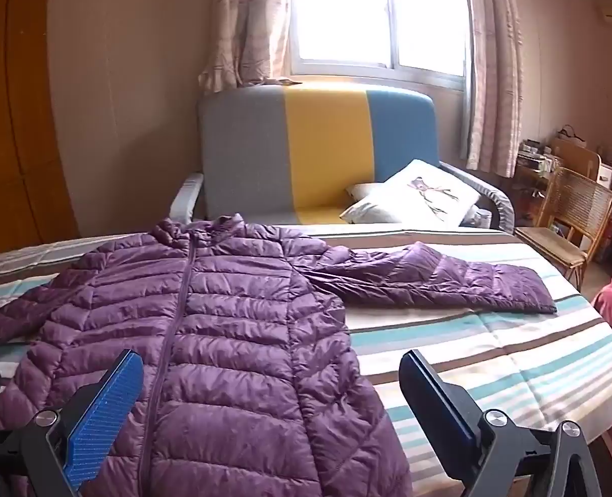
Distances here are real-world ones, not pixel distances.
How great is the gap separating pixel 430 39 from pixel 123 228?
7.108 ft

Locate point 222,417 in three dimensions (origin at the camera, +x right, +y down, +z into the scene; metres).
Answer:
(-0.071, 0.150, 0.239)

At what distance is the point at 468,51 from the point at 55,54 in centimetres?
231.9

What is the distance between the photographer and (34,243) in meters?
1.114

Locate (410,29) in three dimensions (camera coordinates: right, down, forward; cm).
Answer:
(64.9, -127.9, 140.9)

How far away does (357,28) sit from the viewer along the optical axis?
1.393 m

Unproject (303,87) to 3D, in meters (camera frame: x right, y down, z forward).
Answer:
(0.007, -0.710, 1.240)

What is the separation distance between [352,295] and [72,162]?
1.781 meters

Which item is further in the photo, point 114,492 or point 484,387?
point 484,387

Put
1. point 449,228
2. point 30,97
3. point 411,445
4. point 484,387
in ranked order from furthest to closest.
point 30,97 → point 449,228 → point 484,387 → point 411,445

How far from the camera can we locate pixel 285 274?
477 millimetres

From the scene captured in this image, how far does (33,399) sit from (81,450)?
1.036 feet

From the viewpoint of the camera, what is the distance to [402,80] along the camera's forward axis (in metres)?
1.532

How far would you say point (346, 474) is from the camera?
0.663 feet

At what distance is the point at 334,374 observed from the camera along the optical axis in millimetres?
300

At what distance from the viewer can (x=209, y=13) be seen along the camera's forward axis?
115.9 cm

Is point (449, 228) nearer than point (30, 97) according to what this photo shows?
Yes

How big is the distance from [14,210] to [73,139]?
1.886 ft

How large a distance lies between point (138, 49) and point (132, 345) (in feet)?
5.211

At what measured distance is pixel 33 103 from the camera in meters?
1.011

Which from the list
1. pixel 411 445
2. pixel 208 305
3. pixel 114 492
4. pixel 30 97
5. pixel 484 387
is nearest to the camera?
pixel 114 492

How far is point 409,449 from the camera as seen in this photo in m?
0.239
